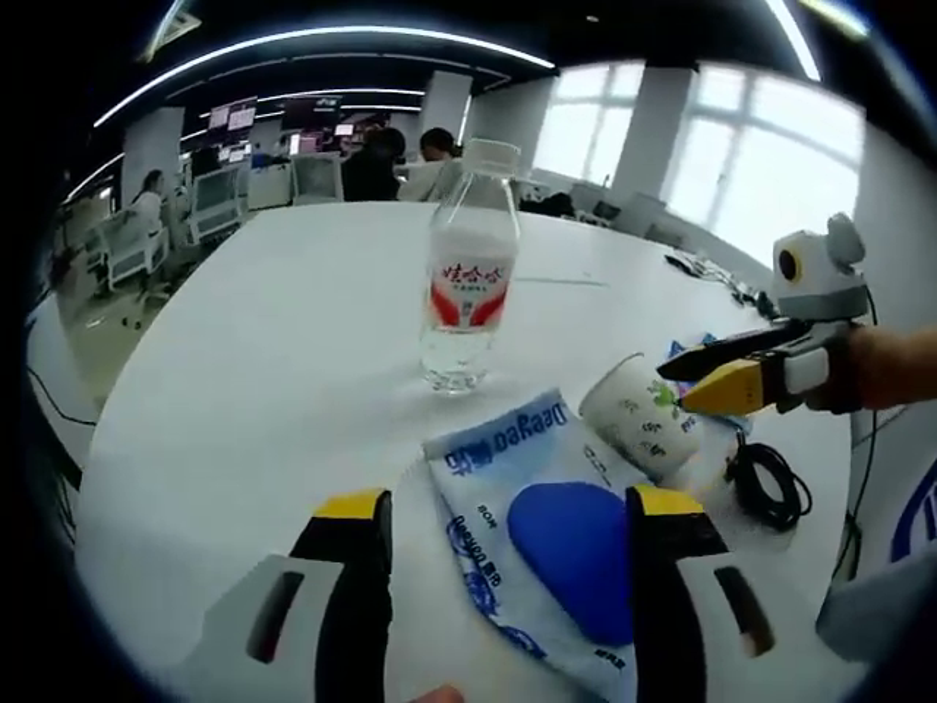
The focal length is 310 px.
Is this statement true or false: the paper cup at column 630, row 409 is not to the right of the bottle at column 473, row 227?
false
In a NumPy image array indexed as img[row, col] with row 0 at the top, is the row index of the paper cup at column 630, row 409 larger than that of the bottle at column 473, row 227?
yes
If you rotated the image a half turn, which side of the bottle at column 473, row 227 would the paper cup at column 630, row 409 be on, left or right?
left
